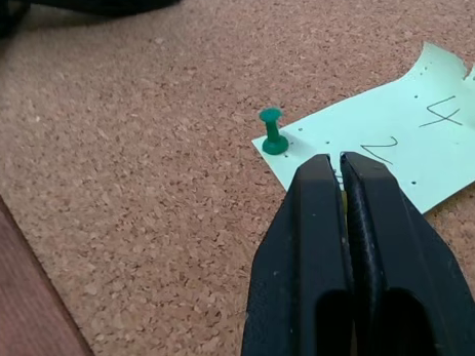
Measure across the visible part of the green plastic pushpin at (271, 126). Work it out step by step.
Real size ≈ 1.4 cm
Edge pixels: (267, 108), (277, 154)
Apparent size = √((277 − 267)² + (154 − 108)²) = 47 px
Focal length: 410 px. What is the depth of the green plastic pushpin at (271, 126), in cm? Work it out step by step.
Distance from the camera = focal length × real size / apparent size = 410 × 1.4 / 47 = 12.2 cm
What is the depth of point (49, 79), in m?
0.16
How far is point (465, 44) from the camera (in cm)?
15.9
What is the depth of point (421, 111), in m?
0.13
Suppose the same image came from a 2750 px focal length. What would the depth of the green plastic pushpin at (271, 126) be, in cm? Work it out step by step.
Distance from the camera = focal length × real size / apparent size = 2750 × 1.4 / 47 = 81.9 cm
